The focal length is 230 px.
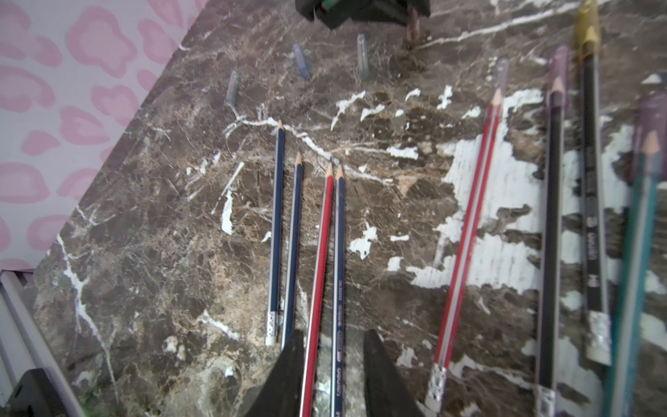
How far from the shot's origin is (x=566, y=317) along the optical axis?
0.111 meters

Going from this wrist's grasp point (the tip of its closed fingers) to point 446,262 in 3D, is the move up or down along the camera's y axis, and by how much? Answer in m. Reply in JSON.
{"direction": "up", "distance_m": 0.022}

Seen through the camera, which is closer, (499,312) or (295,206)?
(499,312)

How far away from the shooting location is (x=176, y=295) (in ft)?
0.673

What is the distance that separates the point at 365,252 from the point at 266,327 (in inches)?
3.21

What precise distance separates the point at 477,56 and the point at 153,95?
436 mm

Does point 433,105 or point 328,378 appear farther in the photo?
point 433,105

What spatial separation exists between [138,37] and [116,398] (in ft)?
1.670

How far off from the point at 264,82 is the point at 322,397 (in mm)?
281

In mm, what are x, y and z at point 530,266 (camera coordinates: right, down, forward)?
(105, 28, 122)

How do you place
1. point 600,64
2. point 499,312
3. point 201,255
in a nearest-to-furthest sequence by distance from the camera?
point 499,312 < point 600,64 < point 201,255

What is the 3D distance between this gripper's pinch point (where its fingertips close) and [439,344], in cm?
6.3

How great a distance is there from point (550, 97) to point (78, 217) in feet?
1.698

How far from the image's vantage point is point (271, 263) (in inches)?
6.79

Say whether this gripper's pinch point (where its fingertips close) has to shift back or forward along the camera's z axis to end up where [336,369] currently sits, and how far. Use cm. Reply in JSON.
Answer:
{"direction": "forward", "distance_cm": 4.1}

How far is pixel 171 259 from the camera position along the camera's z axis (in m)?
0.223

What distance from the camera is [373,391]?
0.245 ft

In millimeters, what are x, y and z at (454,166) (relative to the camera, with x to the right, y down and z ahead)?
(82, -27, 155)

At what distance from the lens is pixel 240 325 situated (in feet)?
0.565

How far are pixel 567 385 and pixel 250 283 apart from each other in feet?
0.611

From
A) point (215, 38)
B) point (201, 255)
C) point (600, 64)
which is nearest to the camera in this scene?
point (600, 64)

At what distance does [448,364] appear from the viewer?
11.8 centimetres

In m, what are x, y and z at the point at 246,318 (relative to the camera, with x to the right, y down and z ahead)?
(-0.062, 0.075, 0.172)

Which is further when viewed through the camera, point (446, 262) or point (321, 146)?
point (321, 146)

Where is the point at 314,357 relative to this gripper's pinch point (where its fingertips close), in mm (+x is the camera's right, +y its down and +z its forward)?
(-11, 33, 47)

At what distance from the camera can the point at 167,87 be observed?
356 mm

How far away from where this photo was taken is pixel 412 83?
190 mm
